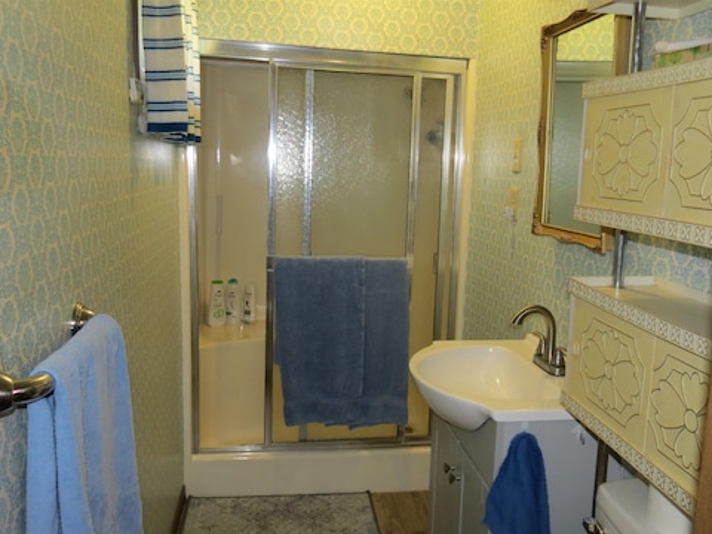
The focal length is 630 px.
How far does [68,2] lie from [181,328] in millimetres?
1795

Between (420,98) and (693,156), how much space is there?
1.95 meters

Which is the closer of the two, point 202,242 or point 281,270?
point 281,270

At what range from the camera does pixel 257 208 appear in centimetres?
367

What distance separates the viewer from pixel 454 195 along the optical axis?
2.89 metres

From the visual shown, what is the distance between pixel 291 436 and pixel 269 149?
134 cm

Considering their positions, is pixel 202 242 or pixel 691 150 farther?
pixel 202 242

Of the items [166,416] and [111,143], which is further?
[166,416]

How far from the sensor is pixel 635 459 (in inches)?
43.6

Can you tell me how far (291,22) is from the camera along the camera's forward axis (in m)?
2.69

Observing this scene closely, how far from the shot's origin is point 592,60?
177cm

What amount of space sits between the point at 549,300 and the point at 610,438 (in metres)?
0.85

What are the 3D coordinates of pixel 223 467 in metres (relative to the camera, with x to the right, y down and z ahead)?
(-0.60, 0.92, 2.93)

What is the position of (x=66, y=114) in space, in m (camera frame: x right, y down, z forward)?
(-0.52, -0.27, 1.17)

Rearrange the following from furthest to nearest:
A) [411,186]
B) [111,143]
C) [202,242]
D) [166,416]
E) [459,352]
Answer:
[202,242], [411,186], [166,416], [459,352], [111,143]

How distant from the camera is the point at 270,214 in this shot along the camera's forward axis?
2.80m

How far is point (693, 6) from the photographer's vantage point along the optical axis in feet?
4.24

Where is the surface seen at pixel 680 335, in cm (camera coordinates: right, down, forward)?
(52, 11, 98)

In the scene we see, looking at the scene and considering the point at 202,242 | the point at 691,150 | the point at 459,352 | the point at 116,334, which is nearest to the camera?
the point at 691,150

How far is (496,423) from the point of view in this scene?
1.56m

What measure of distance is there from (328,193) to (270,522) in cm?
145

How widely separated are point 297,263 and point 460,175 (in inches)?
33.0

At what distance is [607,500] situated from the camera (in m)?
1.26
